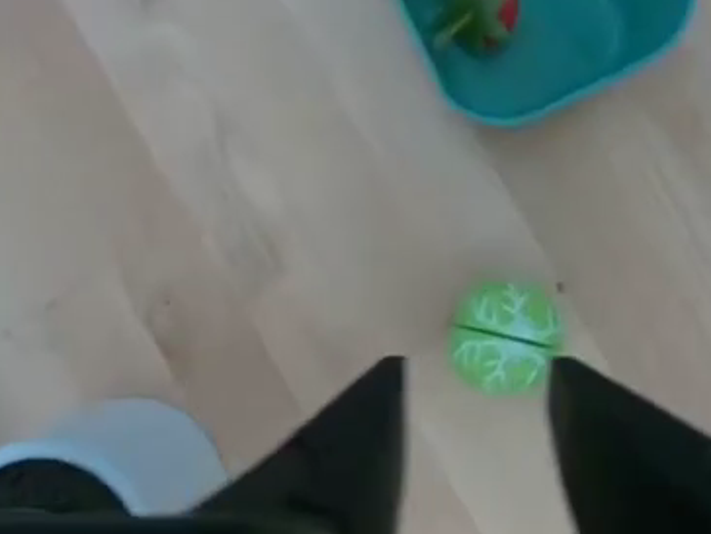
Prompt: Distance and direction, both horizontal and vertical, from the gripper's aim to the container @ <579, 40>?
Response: Right: 6.0 centimeters, up: 6.0 centimeters

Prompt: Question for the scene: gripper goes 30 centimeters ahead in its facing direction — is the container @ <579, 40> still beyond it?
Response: No

